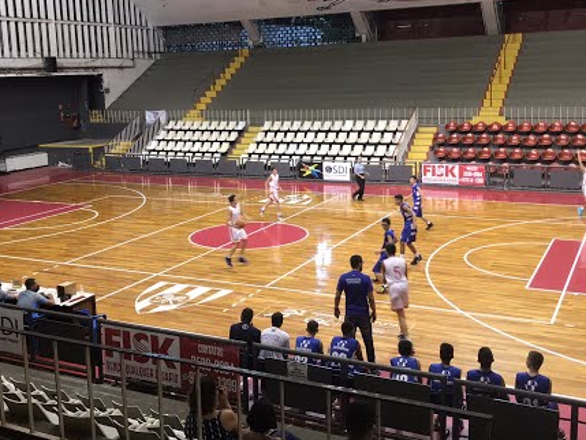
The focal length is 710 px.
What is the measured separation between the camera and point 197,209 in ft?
70.2

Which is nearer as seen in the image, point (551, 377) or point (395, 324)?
point (551, 377)

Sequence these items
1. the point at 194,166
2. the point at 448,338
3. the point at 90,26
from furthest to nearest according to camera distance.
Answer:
the point at 90,26
the point at 194,166
the point at 448,338

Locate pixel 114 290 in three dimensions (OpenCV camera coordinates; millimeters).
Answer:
(-3394, 1333, 13359)

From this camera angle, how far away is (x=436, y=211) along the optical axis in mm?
20534

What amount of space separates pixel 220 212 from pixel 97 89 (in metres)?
19.1

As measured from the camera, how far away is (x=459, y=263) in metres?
14.9

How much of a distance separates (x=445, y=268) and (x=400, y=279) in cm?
449

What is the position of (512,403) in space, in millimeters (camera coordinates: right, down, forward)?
(1850, 1546, 6024)

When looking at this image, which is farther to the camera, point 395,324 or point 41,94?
point 41,94

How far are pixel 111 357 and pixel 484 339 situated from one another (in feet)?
18.2

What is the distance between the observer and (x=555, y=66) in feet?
97.3

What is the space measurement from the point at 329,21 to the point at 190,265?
23776 mm

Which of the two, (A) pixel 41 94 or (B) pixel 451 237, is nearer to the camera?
(B) pixel 451 237

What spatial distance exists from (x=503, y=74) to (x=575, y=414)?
26.5m

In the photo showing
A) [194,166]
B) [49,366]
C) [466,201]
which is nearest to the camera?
[49,366]

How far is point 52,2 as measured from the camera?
32.3 meters

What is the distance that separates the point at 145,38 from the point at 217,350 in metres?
33.7

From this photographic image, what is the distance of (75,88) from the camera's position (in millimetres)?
36052

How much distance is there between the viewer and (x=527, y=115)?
27629mm

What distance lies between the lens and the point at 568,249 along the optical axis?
1565 centimetres

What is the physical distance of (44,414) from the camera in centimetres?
632

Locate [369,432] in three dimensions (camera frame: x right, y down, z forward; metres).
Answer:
(0.47, 1.32, 4.43)
